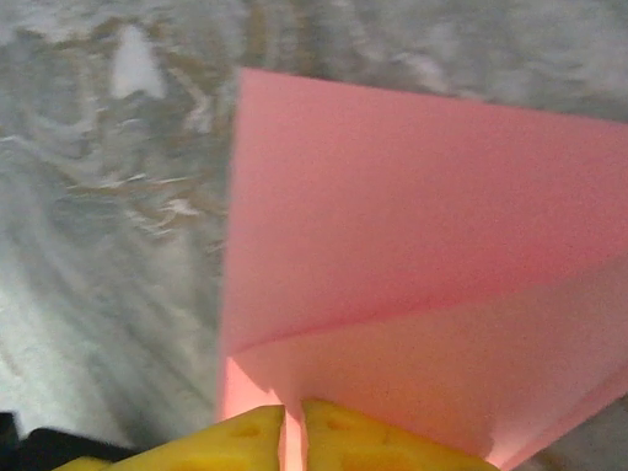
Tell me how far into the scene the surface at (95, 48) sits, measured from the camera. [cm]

The depth is 12.6 cm.

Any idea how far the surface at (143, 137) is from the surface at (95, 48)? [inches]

Just about 1.2 in.

